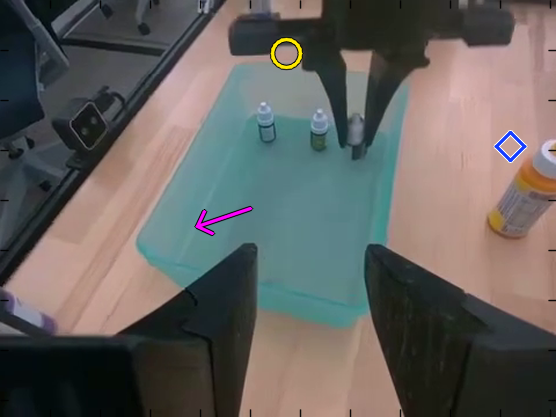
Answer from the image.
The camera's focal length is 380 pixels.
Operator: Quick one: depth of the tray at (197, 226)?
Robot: 37.4 cm.
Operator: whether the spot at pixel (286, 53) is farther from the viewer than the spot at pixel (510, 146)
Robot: Yes.
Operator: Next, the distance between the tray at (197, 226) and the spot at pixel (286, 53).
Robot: 28.6 cm.
